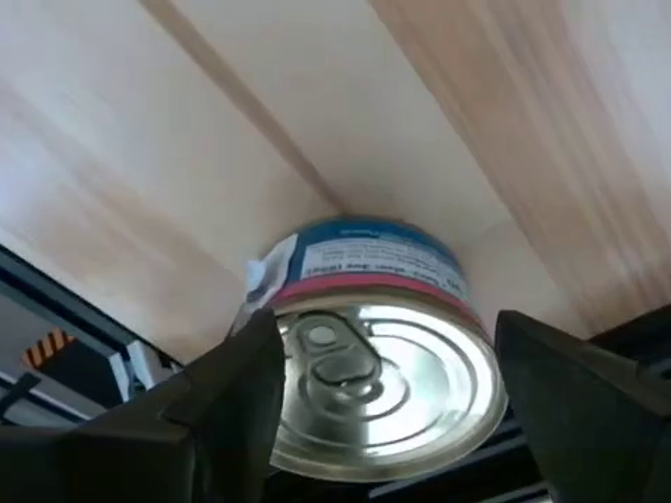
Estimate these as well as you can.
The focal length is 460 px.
I want to know the distance between the gripper fingertips and the silver pull-tab tin at 383,379. (Unit: centimetres) Round it. 2 cm
